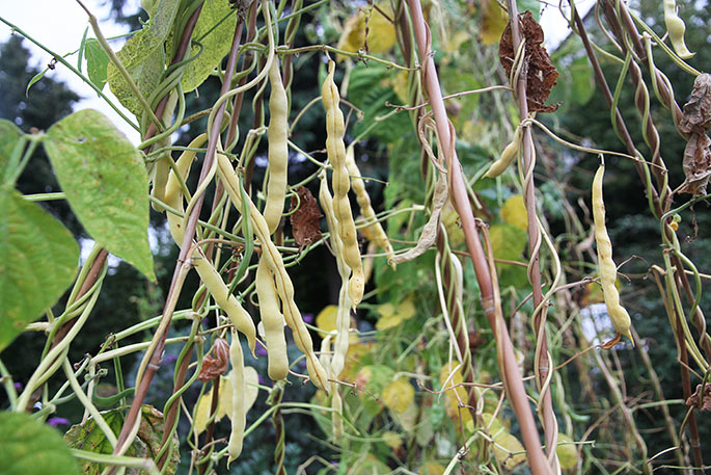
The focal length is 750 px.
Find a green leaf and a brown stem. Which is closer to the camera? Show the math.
Green leaf: at (103, 184), depth ~ 34.5 cm
Brown stem: at (536, 245), depth ~ 43.3 cm
Compare the depths: 34.5 < 43.3
Answer: green leaf
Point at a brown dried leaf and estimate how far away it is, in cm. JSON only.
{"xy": [531, 63], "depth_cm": 49.0}
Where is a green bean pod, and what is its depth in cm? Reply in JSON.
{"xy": [277, 274], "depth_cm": 44.7}
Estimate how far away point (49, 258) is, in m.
0.320
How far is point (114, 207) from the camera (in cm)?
34.8
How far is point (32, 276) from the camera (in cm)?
31.6
